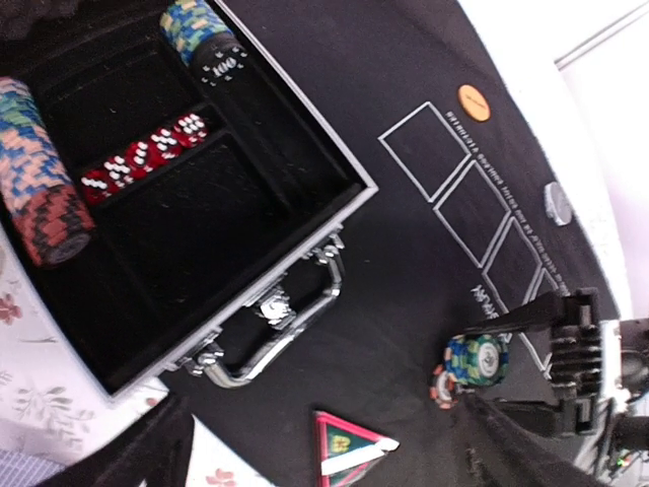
**Guess how far the silver case seen at 304,228 is from the lens. Answer in m. Reply in plain English.**
0.194 meters or so.

**How much distance separates the camera from the point at 356,470? Answer in m. Reply in plain English.**
0.200 meters, roughly.

**The point at 100,182 from the silver case seen at 304,228, distance? Answer in m. Reply in plain English.**
approx 0.121 meters

**What's the camera depth reading for the point at 488,153? Answer in m. Reply in plain English.**
It's 0.352 meters away.

**How far back from the lens is the point at 351,79? Answer in m. Reply in plain English.**
0.288 meters, roughly.

